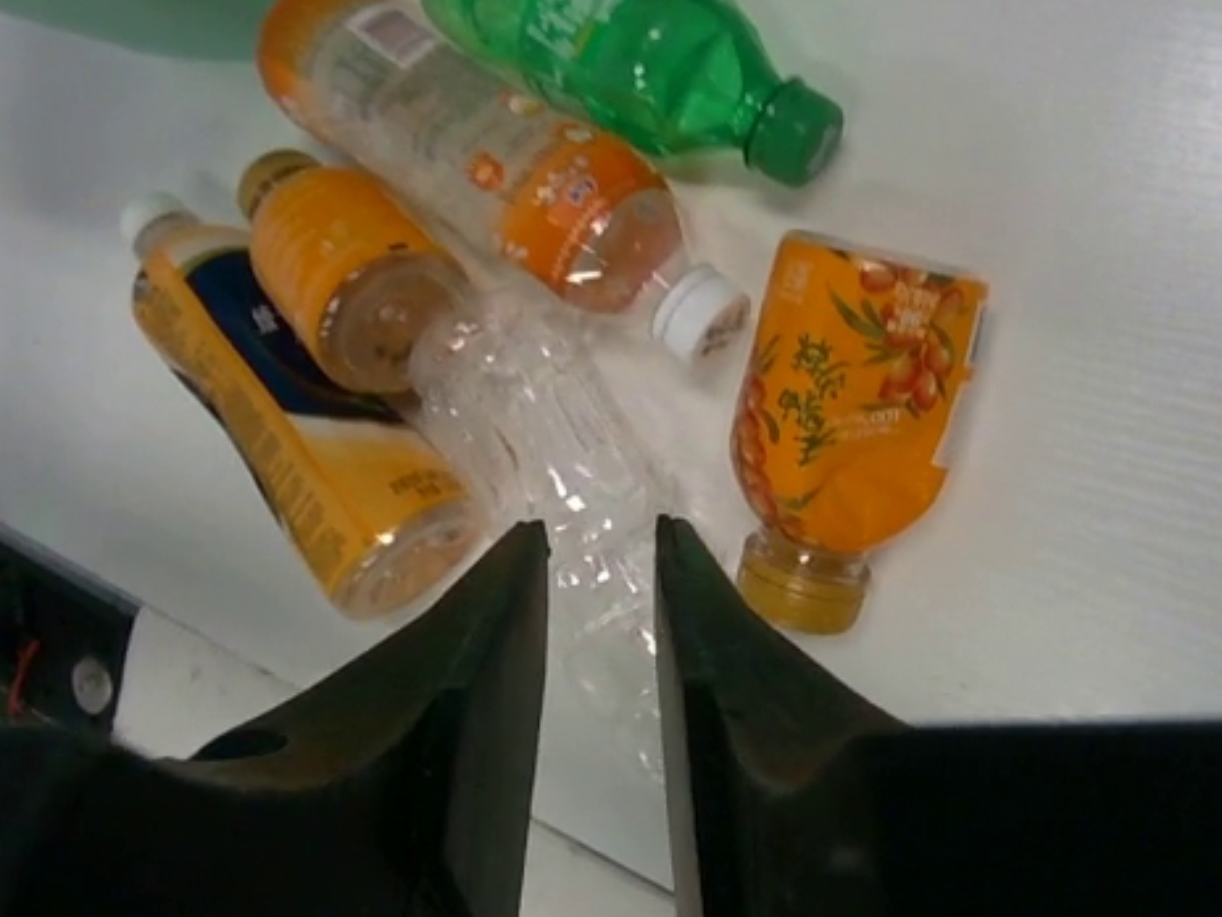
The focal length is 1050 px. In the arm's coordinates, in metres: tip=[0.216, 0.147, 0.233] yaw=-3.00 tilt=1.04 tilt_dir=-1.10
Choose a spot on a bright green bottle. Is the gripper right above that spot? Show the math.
Bright green bottle: pixel (612, 27)
Spot straight below the gripper: (924, 512)
Error right in the picture ≈ -0.082 m
Error up in the picture ≈ 0.151 m
Picture right, in the arm's axes = (cos(yaw), sin(yaw)) = (cos(-3.00), sin(-3.00)) = (-0.990, -0.141)
Picture up, in the arm's axes = (-sin(yaw), cos(yaw)) = (0.141, -0.990)
Move = error right × picture right + error up × picture up = -0.082 × (-0.990, -0.141) + 0.151 × (0.141, -0.990) = (0.102, -0.138) m
Target = tip + move = (0.216, 0.147) + (0.102, -0.138) = (0.318, 0.009) m
Distance to move = √(0.102² + (-0.138)²) = 0.172 m
Lined up (within 0.02 m)? 0.172 ≥ 0.02, so no
